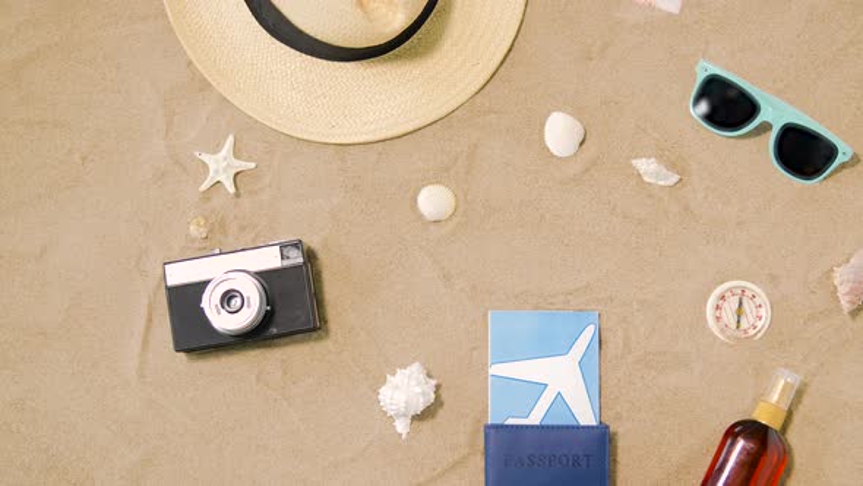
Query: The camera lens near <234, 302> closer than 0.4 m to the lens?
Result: No
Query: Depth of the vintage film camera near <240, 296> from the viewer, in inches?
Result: 37.8 in
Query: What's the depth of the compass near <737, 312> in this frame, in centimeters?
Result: 100.4 cm
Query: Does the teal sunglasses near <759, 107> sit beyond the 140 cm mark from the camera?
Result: No
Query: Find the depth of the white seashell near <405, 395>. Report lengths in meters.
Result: 0.977 m
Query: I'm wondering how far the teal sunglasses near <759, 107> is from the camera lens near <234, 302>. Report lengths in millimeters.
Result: 469 mm
